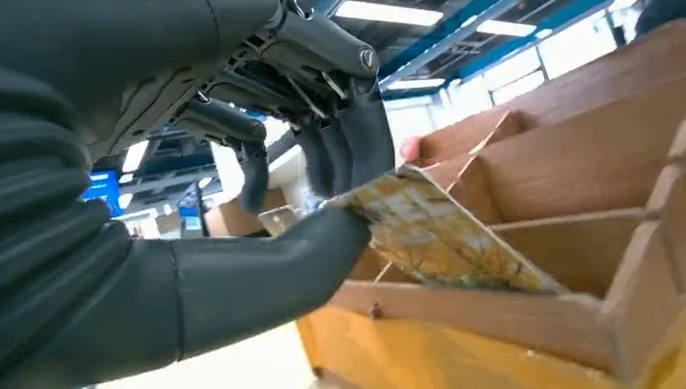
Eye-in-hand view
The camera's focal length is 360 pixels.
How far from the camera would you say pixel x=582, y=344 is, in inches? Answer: Around 3.2 in.
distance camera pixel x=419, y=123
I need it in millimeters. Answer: Around 620 mm.
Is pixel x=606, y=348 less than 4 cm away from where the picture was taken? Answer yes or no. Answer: No.
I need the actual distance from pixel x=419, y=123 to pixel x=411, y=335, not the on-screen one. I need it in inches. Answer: Around 20.6 in.
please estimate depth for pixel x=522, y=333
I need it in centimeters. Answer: Around 9.6 cm.
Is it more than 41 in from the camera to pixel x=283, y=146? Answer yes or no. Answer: No.
